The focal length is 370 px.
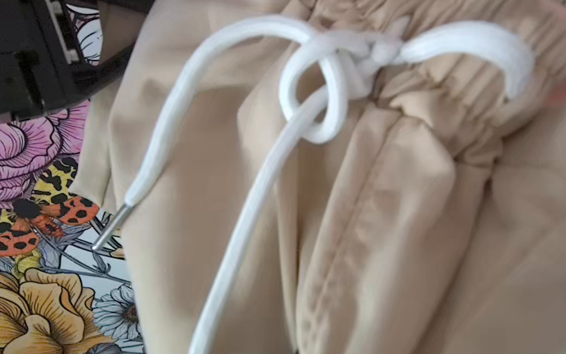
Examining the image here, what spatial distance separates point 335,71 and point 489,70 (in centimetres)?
3.8

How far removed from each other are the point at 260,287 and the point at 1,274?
527 mm

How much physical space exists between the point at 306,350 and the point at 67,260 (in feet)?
1.728

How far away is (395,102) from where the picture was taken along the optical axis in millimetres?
94

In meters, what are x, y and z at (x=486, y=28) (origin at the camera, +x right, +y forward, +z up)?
(0.048, 0.080, 0.033)

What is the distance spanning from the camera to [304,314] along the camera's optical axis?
0.083 meters

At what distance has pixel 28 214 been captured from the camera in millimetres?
466

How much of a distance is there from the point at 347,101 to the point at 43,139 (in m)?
0.421

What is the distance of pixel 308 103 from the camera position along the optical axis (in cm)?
9.9

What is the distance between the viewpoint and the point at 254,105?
0.407 feet

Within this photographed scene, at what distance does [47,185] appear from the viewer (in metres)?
0.451

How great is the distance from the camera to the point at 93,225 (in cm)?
49.8

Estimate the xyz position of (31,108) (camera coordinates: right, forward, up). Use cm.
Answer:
(-9.6, 15.3, 2.6)

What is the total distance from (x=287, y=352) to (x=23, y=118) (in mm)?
133

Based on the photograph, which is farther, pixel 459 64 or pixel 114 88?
pixel 114 88

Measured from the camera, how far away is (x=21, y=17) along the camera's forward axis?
0.488ft

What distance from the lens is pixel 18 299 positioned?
0.532 m

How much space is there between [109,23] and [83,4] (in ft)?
0.047

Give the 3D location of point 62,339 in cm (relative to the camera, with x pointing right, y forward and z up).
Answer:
(-32.2, 60.1, -22.4)
